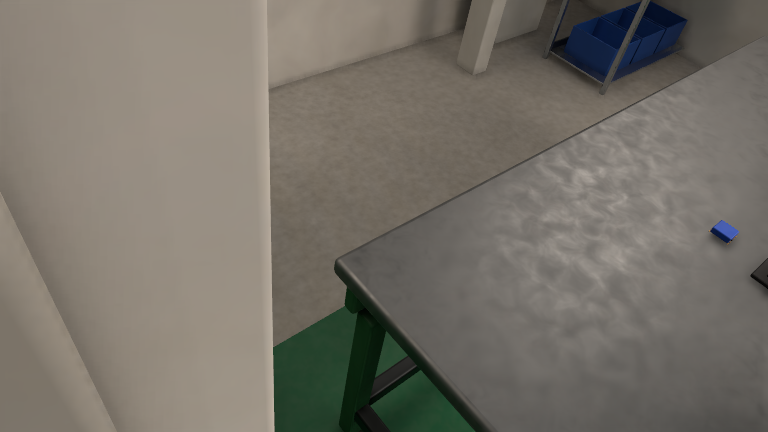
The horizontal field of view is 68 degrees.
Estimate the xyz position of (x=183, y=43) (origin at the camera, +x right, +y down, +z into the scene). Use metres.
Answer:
(-0.055, -0.047, 0.156)

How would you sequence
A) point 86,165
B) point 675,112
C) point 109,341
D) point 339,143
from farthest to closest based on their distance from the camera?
point 339,143
point 675,112
point 109,341
point 86,165

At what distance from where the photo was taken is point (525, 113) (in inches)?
125.77

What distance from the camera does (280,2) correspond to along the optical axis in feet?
8.992

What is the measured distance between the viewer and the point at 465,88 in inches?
129.64

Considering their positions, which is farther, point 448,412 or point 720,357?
point 448,412

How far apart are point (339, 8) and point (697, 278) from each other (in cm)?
229.1

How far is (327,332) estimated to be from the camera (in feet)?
6.699

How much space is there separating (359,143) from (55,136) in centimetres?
269.1

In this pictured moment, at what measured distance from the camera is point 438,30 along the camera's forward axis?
11.951 ft

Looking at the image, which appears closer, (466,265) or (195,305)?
(195,305)

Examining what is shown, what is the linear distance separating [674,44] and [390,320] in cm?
366.9

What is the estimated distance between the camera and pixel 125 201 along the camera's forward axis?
0.177m

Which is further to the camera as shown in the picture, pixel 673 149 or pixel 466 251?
pixel 673 149

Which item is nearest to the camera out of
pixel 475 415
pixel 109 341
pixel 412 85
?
pixel 109 341

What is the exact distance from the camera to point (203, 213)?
0.203 metres

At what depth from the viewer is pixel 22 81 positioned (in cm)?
13.5

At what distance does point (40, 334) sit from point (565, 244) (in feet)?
4.299

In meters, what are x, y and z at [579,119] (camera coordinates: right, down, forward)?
(1.106, -0.546, 3.224)

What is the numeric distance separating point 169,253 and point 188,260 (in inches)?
0.40

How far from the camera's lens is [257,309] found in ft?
0.875

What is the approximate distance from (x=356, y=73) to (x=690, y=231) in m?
2.206

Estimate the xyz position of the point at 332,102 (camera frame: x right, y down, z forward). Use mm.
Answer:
(-274, -603, 3028)
